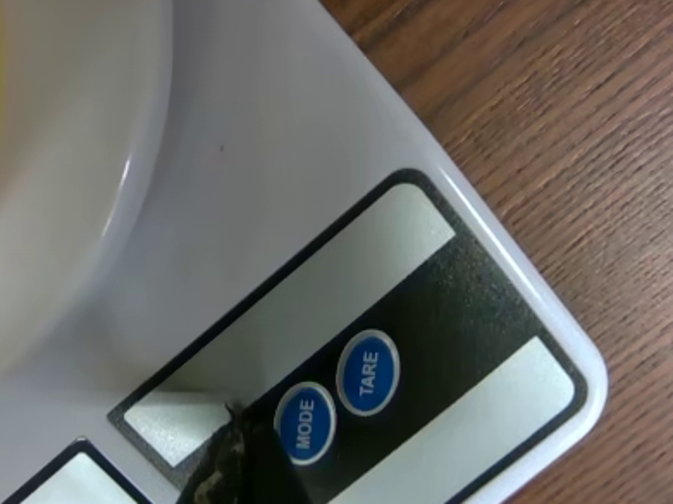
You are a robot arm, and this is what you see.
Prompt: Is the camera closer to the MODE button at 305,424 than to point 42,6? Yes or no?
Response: No

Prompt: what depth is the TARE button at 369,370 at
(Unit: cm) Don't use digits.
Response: Ten centimetres

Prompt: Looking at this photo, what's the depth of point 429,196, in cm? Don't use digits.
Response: Ten centimetres

